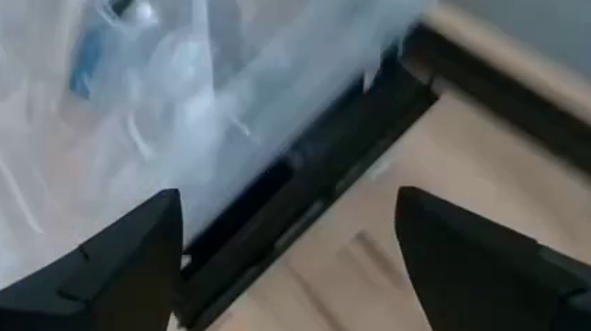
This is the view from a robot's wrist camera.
depth of the surface at (384,251): 259 millimeters
range the surface at (397,276) to the surface at (494,168): 80 millimeters
d(the surface at (384,251), the surface at (330,261)): 30 millimeters
distance from camera to the surface at (551,205): 249 millimeters
